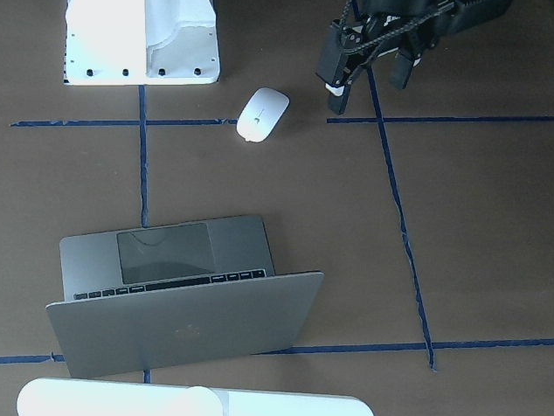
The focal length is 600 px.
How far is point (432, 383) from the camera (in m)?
0.84
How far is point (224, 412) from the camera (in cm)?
46.6
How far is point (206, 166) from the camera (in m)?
0.97
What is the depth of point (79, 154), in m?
0.97
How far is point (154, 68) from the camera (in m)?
1.03
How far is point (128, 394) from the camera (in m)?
0.47
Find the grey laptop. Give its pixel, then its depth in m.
(164, 297), 0.654 m
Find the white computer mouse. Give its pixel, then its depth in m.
(262, 112), 0.986 m
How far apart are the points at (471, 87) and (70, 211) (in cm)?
73.2
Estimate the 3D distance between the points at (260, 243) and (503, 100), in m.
0.54
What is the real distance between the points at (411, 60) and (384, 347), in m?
0.39
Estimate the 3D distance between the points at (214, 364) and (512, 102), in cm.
71.7
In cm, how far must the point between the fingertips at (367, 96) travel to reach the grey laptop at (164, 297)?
31.8
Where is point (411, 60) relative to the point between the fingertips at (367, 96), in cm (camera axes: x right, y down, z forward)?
4.2, -3.4, -1.7
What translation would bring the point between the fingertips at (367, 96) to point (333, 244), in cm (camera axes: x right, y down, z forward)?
2.2, 14.9, 25.0
